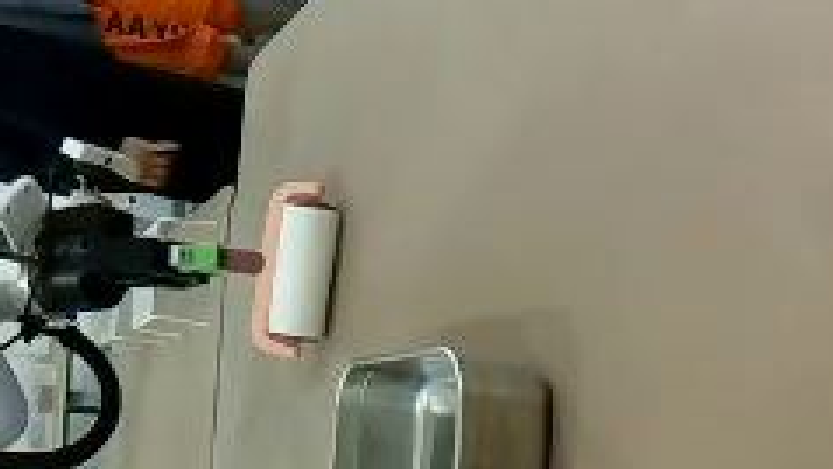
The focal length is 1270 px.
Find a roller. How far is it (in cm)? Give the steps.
Location: (306, 218)
Endpoints: (283, 356), (310, 183)
Span in the image = √((310 - 283)² + (356 - 183)²) = 175 px
True span ≈ 13.8 cm
Distance from the camera = focal length × true span / span in the image = 1270 × 13.8 / 175 = 100.1 cm
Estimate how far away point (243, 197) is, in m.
1.278
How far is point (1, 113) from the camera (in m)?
2.542
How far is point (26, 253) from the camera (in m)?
1.086
